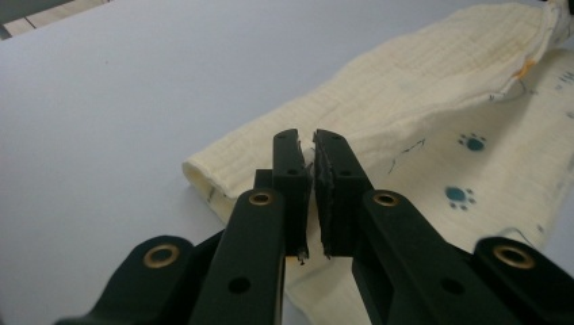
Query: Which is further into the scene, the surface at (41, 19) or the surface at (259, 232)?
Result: Between the surface at (41, 19) and the surface at (259, 232), the greater distance from the camera belongs to the surface at (41, 19).
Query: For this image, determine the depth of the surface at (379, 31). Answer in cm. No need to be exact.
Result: The camera is separated from the surface at (379, 31) by 29 cm.
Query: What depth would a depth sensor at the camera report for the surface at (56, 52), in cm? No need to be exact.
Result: The camera is separated from the surface at (56, 52) by 29 cm.
